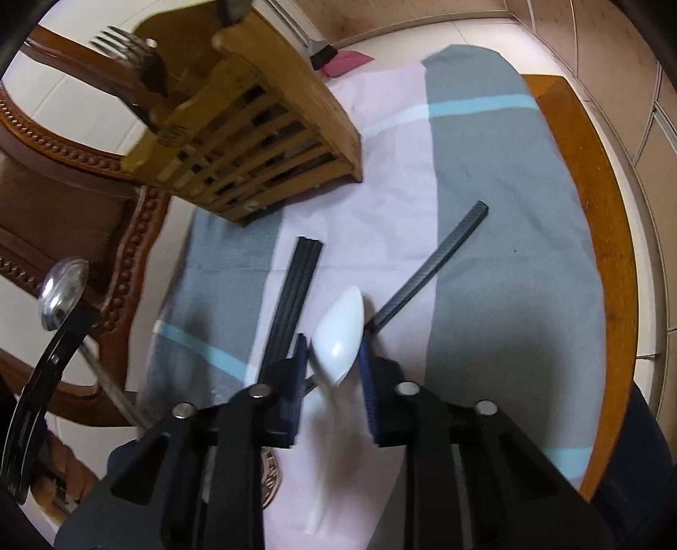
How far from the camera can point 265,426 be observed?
0.214ft

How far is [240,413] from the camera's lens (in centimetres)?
6.6

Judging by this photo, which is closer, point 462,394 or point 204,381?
point 462,394

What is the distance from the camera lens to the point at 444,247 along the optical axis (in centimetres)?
12.9

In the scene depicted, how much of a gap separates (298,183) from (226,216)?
88mm

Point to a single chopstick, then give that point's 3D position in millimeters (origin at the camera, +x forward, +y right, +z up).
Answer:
(436, 262), at (129, 52, 6)

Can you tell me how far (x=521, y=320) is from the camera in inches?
3.77

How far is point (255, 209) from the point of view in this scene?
0.216m

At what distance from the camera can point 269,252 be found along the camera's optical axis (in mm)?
210

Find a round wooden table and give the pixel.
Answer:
[609, 237]

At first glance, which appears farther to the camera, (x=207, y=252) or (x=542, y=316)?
(x=207, y=252)

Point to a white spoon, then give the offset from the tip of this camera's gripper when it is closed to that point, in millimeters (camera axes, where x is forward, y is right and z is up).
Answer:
[339,334], offset (-9, 0, 8)

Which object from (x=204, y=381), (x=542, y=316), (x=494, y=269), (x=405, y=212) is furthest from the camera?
(x=204, y=381)

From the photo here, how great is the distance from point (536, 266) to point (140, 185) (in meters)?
0.339

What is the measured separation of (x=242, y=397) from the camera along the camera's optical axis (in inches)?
2.89

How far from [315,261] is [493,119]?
6.19 inches

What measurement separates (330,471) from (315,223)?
16.9 cm

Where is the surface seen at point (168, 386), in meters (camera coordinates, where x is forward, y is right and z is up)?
(0.221, -0.181, -0.120)

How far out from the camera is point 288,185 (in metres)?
0.185

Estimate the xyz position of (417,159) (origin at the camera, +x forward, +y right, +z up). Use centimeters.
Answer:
(15.3, 5.3, 7.5)
